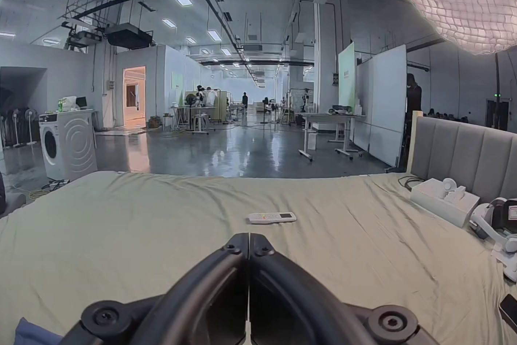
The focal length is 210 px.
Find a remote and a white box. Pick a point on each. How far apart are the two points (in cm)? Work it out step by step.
Remote: at (260, 217), depth ≈ 65.7 cm
White box: at (425, 194), depth ≈ 64.4 cm
Offset in the image plane ≈ 67.4 cm
Depth offset = 65.7 − 64.4 = 1.3 cm
Distance = √(offset in the image plane² + depth offset²) = √(67.4² + 1.3²) = 67.4 cm
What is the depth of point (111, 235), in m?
0.493
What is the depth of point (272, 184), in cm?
98.3
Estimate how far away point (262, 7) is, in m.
6.245
